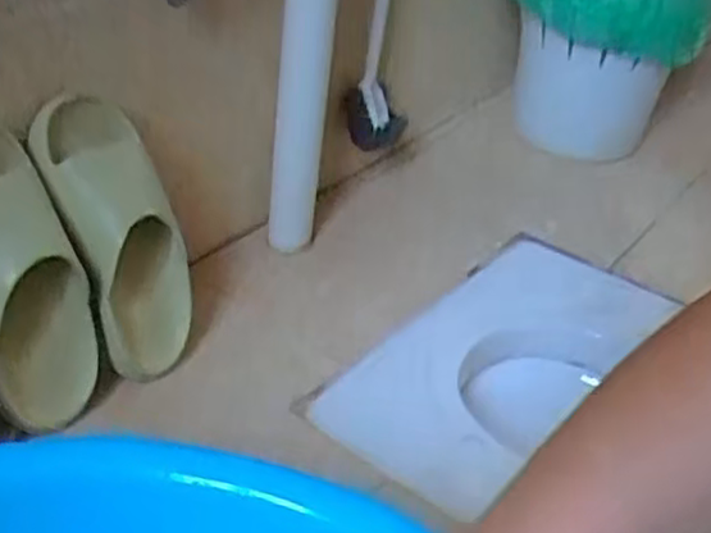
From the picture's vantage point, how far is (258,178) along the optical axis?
0.955 meters

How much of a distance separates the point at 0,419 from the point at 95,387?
8.6 cm

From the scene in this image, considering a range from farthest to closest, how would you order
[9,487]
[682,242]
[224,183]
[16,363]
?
[682,242] → [224,183] → [16,363] → [9,487]

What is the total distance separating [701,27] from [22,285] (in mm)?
974

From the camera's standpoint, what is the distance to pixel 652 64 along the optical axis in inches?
46.51

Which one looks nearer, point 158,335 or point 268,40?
point 158,335

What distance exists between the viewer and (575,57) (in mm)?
1120

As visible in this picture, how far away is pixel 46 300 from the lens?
2.100 feet

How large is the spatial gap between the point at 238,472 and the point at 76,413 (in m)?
0.274

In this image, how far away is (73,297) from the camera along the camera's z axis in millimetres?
661

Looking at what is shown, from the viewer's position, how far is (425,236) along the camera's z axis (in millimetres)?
1093

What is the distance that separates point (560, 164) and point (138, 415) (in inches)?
23.87

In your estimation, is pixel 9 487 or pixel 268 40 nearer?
pixel 9 487

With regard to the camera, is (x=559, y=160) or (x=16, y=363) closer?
(x=16, y=363)

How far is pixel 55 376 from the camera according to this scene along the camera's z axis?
662mm

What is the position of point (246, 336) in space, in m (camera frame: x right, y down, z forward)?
(-0.102, 0.065, 0.835)

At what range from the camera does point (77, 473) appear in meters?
0.450

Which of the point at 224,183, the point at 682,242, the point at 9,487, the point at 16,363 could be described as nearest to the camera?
the point at 9,487

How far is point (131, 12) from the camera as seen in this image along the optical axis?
742mm

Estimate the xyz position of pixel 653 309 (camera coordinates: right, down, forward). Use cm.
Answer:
(31.9, 4.6, 97.6)

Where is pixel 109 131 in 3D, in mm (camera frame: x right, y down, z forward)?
(-195, -107, 702)

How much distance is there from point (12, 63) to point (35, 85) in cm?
2.5

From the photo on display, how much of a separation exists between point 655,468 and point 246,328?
1.814ft
